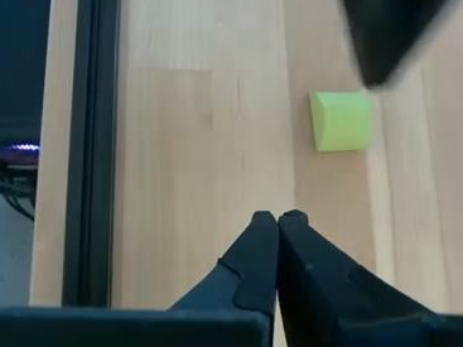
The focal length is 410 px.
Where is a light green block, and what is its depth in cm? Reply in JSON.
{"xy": [339, 109], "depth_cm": 23.9}
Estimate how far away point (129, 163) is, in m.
0.22
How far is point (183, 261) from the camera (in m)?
0.21
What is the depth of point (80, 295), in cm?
19.4
